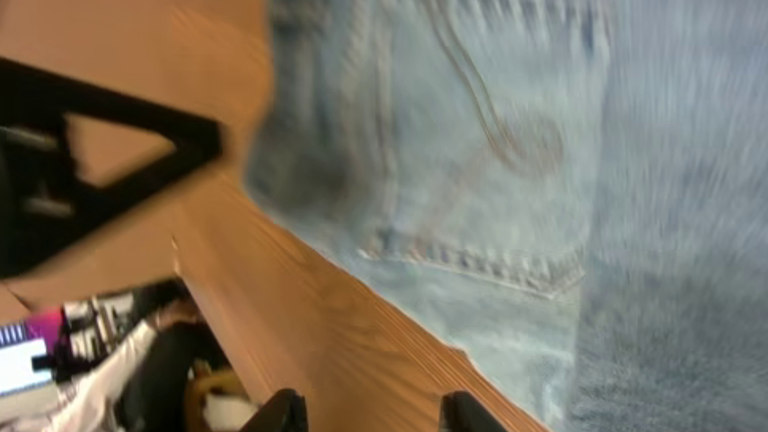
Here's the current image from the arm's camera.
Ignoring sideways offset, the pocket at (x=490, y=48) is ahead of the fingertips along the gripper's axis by 153 mm.
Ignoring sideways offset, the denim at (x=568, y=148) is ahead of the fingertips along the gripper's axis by 128 mm.
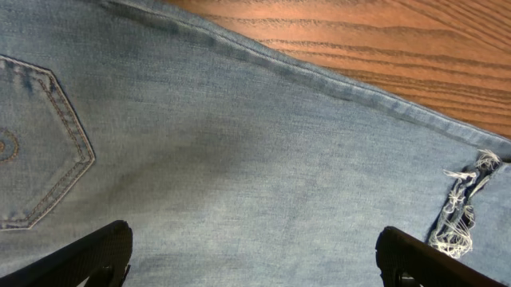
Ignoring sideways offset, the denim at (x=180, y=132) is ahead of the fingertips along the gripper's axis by 106 mm.
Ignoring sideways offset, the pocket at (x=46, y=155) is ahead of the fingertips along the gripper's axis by 86 mm.
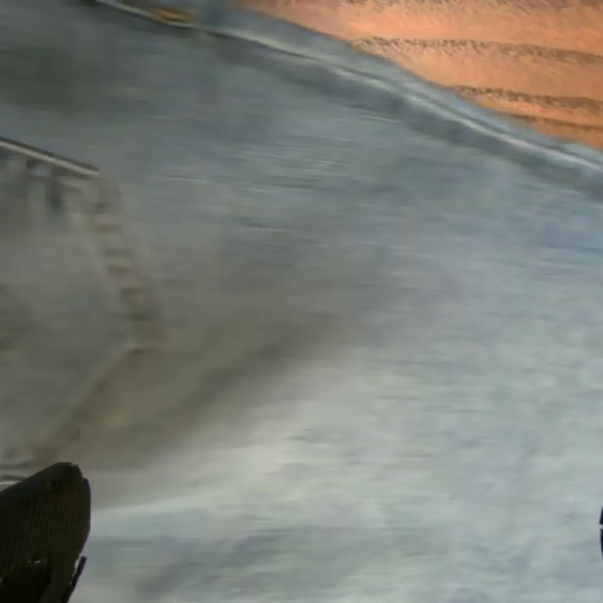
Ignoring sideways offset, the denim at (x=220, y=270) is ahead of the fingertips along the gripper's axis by 107 mm.
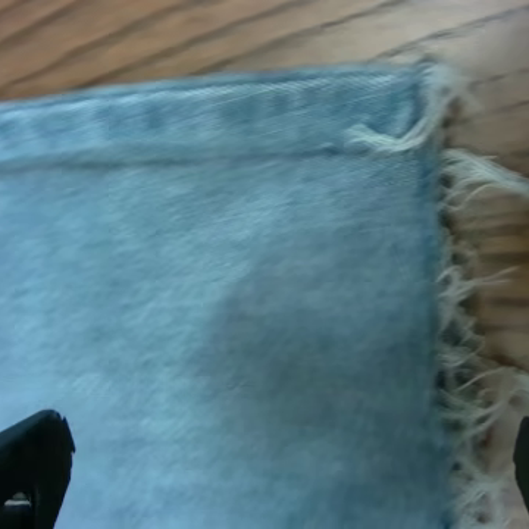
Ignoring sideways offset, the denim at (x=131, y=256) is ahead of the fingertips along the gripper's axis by 67 mm.
